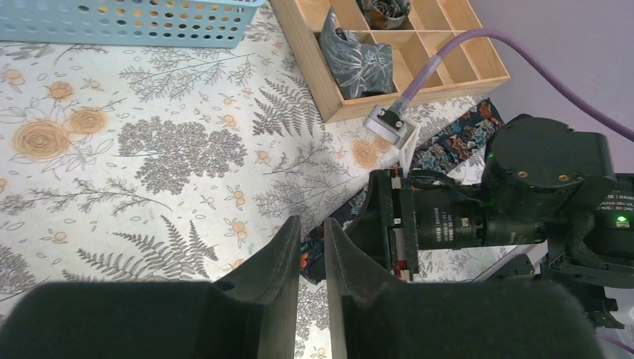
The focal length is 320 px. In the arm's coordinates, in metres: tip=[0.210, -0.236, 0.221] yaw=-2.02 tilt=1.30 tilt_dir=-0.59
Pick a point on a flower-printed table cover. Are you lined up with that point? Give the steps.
Flower-printed table cover: pixel (170, 147)
Spot straight below the gripper: (222, 273)
Offset right in the image ~ -0.070 m
Offset up in the image ~ 0.127 m
Image right, in the arm's axes = (cos(yaw), sin(yaw)) = (cos(-2.02), sin(-2.02)) = (-0.434, -0.901)
Image up, in the arm's axes = (-sin(yaw), cos(yaw)) = (0.901, -0.434)
Move = offset right * image right + offset up * image up = -0.070 * (-0.434, -0.901) + 0.127 * (0.901, -0.434) = (0.145, 0.008) m
Target = tip + move = (0.210, -0.236) + (0.145, 0.008) = (0.355, -0.228) m
Distance to move = sqrt(0.145**2 + 0.008**2) = 0.145 m
Lined up (within 0.02 m)? 0.145 >= 0.02, so no
